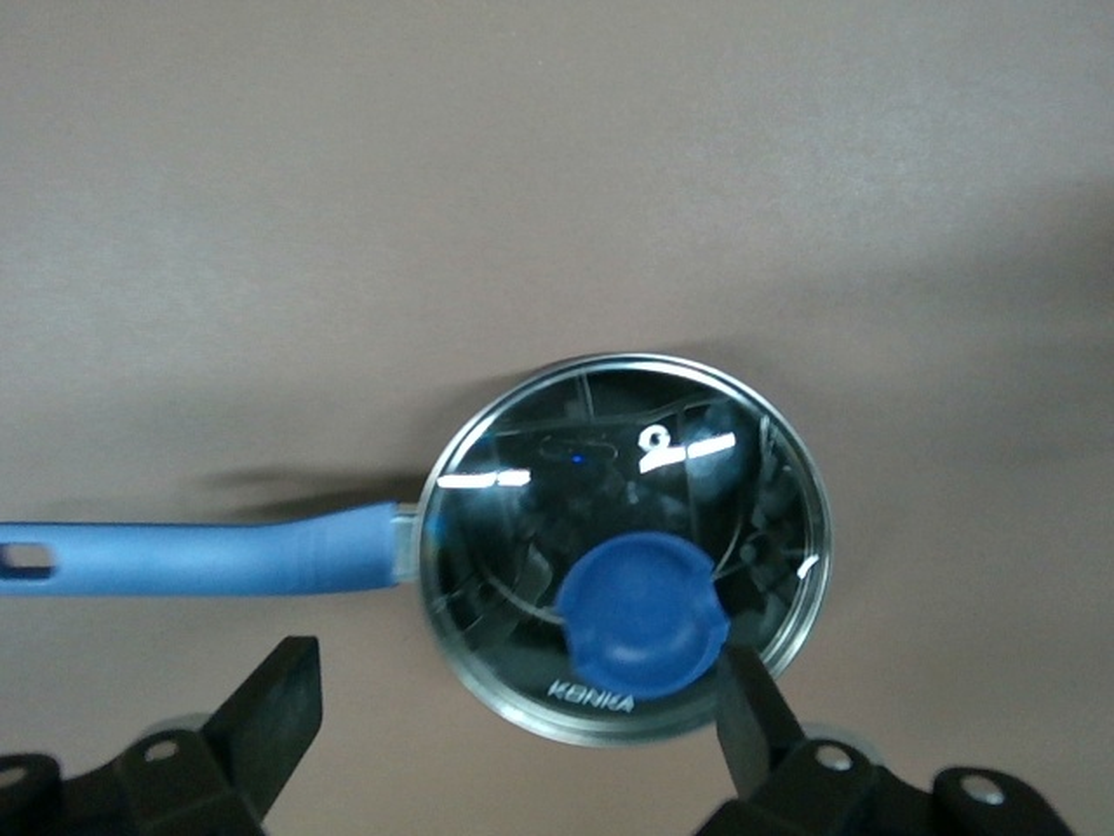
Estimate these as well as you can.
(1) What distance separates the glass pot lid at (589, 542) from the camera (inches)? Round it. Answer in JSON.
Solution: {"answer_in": 13}
